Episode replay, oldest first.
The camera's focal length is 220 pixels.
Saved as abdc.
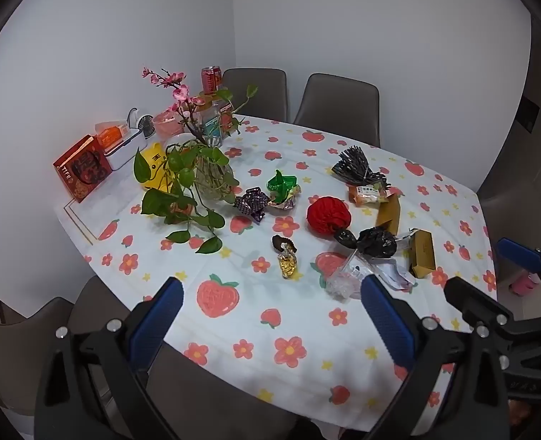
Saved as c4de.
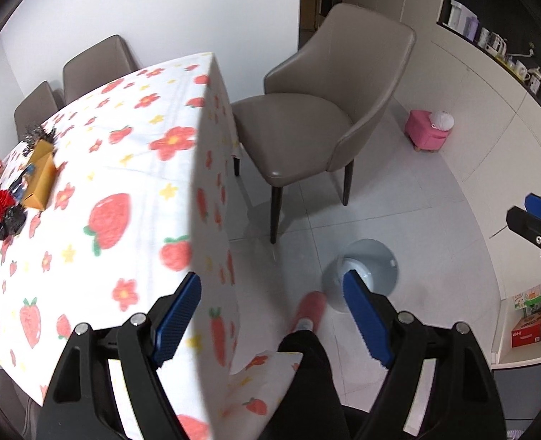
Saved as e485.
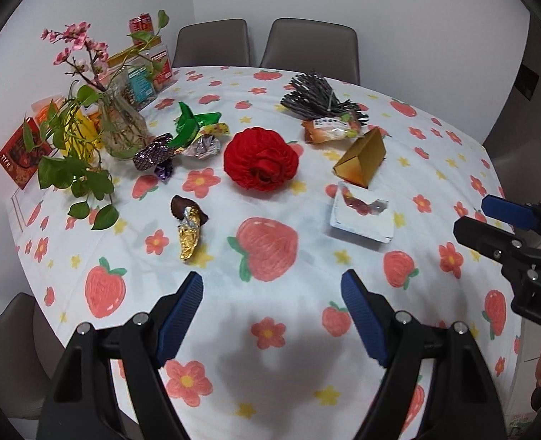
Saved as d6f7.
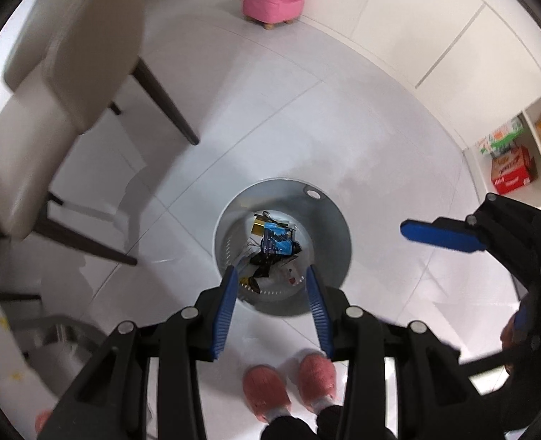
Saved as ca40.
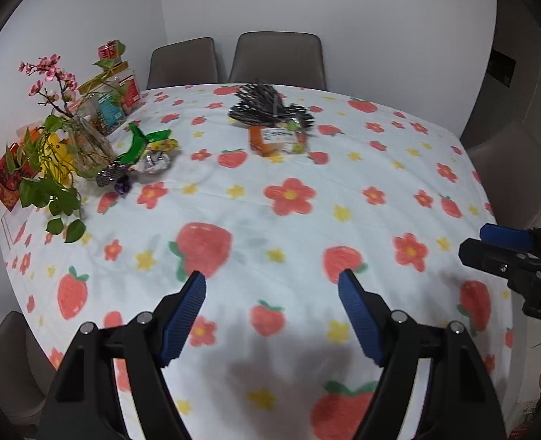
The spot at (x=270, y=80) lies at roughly 84.4 centimeters from the camera.
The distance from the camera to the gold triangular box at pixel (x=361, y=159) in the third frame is 26.3 centimeters.
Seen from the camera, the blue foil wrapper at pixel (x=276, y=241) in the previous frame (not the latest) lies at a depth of 55.6 centimeters.
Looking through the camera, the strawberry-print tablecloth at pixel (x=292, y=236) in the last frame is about 25.7 centimeters away.
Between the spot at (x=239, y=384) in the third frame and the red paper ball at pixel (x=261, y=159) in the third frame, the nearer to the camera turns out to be the spot at (x=239, y=384) in the third frame.
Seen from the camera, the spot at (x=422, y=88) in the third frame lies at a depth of 72.1 centimeters.
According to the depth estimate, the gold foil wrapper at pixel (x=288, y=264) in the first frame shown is 40.2 centimeters from the camera.
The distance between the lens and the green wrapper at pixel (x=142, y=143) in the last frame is 27.6 centimeters.
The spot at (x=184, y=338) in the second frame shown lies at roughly 15.3 centimeters from the camera.
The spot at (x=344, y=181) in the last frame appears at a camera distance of 30.8 centimeters.
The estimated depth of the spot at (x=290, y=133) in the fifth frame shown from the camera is 33.3 centimeters.
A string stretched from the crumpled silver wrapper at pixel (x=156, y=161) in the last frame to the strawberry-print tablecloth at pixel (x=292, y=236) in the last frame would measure 23.3 centimeters.
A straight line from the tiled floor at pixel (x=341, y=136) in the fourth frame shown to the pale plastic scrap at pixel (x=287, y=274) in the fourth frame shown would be 50.4 centimeters long.
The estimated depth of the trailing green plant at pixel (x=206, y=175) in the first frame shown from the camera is 47.0 centimeters.
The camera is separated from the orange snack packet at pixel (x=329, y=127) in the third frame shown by 30.7 centimeters.
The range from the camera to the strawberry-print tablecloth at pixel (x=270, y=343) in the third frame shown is 19.2 centimeters.
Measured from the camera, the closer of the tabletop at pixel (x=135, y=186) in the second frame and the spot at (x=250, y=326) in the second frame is the tabletop at pixel (x=135, y=186) in the second frame.
